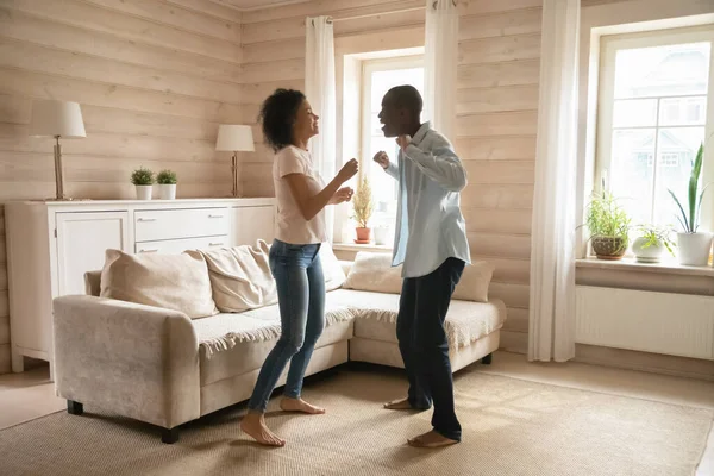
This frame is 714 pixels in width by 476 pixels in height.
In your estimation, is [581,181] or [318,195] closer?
[318,195]

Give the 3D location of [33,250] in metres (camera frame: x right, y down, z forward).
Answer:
(-1.83, 0.07, 3.72)

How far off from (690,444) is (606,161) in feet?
6.62

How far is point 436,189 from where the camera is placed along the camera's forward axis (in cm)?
270

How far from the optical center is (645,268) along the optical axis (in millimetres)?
3953

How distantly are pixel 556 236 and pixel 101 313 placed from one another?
2647mm

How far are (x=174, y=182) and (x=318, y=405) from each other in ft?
6.67

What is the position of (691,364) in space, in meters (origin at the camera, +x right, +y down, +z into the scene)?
(1.97, 0.75, 3.88)

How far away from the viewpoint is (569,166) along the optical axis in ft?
13.2

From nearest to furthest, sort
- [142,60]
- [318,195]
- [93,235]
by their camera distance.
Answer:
1. [318,195]
2. [93,235]
3. [142,60]

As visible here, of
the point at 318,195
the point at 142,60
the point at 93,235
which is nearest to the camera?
the point at 318,195

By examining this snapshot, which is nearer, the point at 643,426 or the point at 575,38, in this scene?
the point at 643,426

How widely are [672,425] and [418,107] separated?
1.88 m

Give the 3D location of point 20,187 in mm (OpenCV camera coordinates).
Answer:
(-2013, -303, 3938)

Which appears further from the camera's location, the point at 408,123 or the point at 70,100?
the point at 70,100

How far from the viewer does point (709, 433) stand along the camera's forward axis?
9.70ft

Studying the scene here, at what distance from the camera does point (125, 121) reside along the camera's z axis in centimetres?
455

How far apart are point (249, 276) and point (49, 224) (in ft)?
3.71

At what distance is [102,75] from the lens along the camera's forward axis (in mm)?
4367

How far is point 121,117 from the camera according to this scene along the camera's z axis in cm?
452

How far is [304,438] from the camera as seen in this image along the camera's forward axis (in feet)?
9.32

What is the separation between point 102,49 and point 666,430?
3991 mm

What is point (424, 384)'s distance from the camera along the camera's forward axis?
3.21m
